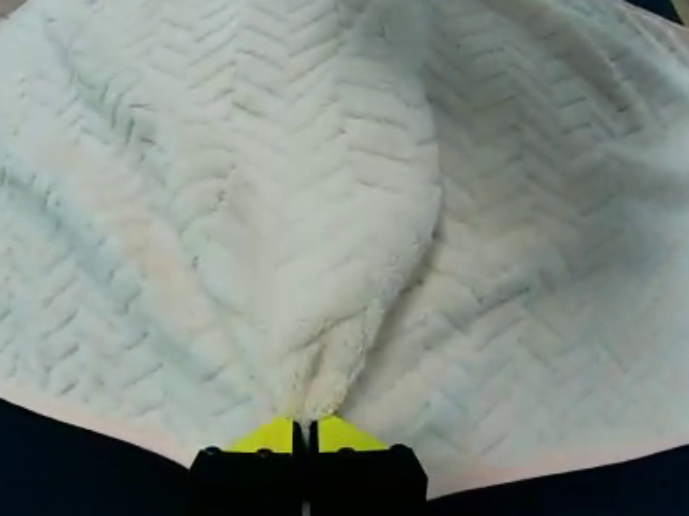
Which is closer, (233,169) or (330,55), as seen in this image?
(233,169)

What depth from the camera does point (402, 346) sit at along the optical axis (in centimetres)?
14.4

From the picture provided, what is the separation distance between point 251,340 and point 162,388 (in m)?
0.04

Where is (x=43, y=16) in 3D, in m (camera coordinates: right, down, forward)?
(-0.217, -0.188, 0.165)

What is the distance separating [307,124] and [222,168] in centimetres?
3.7

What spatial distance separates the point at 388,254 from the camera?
0.13m

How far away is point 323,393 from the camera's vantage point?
117 millimetres

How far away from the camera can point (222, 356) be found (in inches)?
4.97

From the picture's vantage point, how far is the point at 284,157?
0.455 ft

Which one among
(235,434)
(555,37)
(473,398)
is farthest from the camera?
(555,37)

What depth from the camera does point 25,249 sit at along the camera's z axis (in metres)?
0.14

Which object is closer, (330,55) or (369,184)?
(369,184)

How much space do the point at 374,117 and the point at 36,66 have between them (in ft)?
0.74

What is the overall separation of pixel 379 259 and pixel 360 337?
2.7cm

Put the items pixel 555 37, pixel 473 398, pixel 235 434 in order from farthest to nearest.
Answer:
pixel 555 37
pixel 473 398
pixel 235 434

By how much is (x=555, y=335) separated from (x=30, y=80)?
0.34m

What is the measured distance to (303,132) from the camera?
0.457 feet

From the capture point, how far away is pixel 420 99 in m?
0.16

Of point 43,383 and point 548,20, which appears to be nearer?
point 43,383

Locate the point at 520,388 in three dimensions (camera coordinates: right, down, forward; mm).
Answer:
(80, 57, 147)

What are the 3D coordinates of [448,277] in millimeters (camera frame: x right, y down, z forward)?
(43, 8, 149)

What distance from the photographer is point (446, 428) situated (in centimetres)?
14.1

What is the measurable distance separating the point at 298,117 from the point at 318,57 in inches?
1.69
